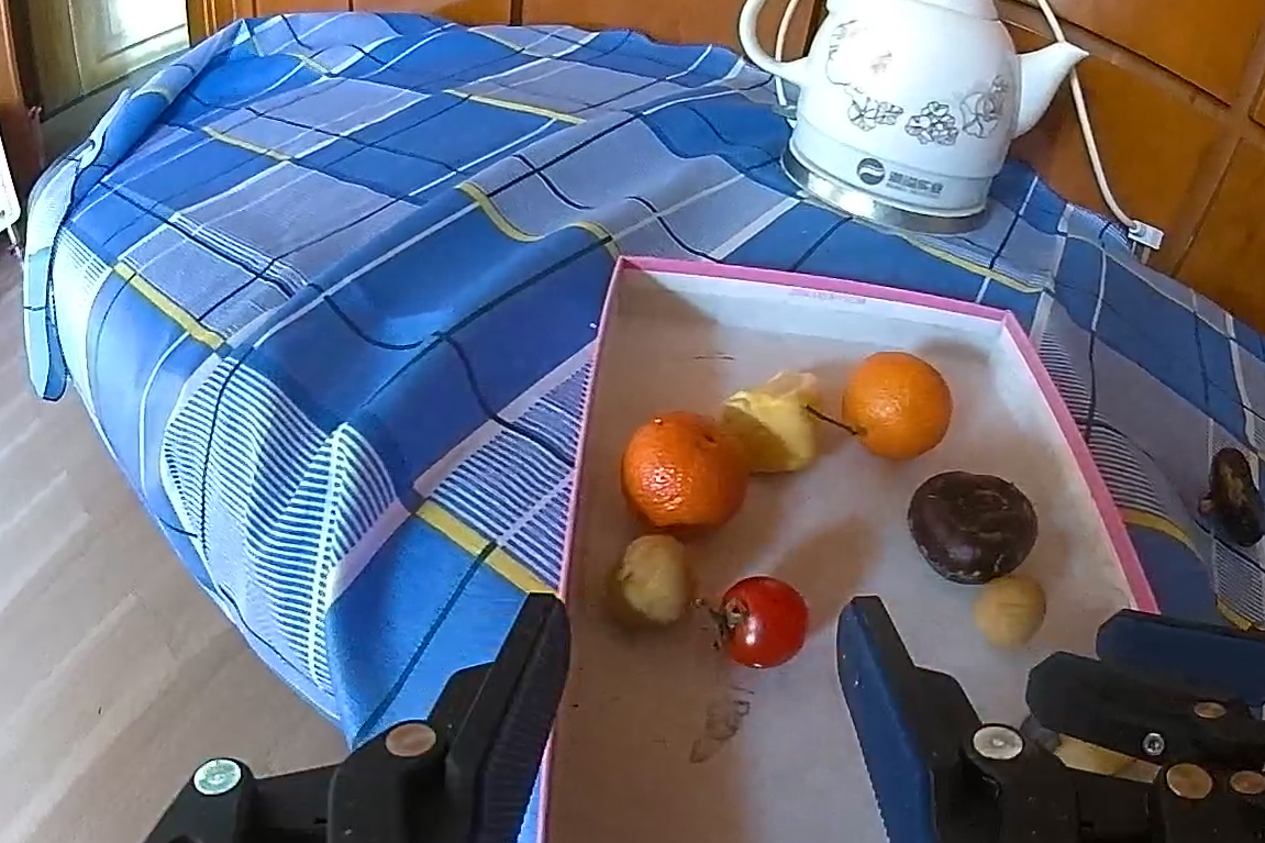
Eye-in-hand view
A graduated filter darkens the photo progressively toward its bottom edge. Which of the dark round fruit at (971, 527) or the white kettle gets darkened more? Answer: the dark round fruit
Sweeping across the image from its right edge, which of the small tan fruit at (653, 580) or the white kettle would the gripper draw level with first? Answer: the white kettle
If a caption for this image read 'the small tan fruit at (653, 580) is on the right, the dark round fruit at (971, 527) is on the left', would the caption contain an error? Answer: yes
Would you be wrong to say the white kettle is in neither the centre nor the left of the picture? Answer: no
